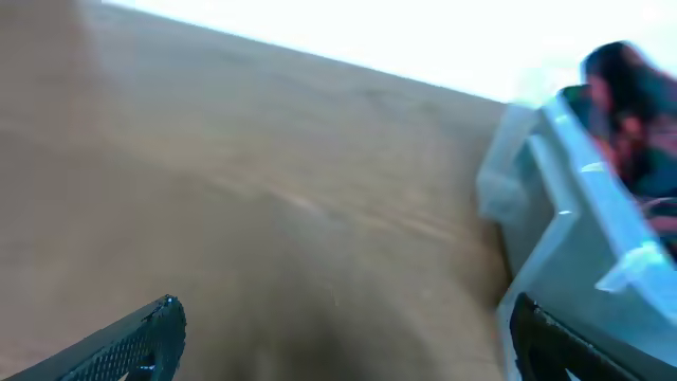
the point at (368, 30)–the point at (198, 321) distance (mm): 481
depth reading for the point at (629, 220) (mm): 142
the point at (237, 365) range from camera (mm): 196
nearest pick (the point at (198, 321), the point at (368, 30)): point at (198, 321)
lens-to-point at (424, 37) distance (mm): 526
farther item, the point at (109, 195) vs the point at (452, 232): point at (452, 232)
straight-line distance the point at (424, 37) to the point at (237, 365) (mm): 507
